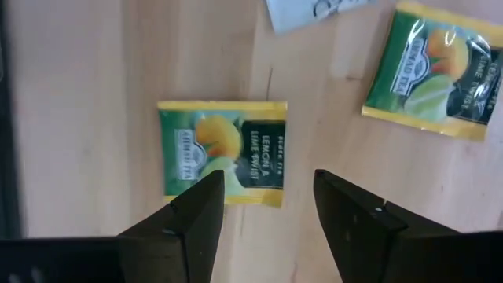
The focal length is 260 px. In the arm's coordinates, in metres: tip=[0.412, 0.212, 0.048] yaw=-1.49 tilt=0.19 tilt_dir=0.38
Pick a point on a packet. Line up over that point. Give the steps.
Packet: pixel (222, 134)
Spot straight below the gripper: (272, 156)
Offset right in the image ≈ -0.029 m
Offset up in the image ≈ 0.014 m
Image right, in the arm's axes = (cos(yaw), sin(yaw)) = (cos(-1.49), sin(-1.49)) = (0.081, -0.997)
Image up, in the arm's axes = (-sin(yaw), cos(yaw)) = (0.997, 0.081)
Move = offset right × image right + offset up × image up = -0.029 × (0.081, -0.997) + 0.014 × (0.997, 0.081) = (0.012, 0.030) m
New position = tip + move = (0.412, 0.212) + (0.012, 0.030) = (0.424, 0.242) m
Length of the move = √(0.012² + 0.030²) = 0.032 m
Lined up before moving (within 0.02 m)? 0.032 ≥ 0.02, so no
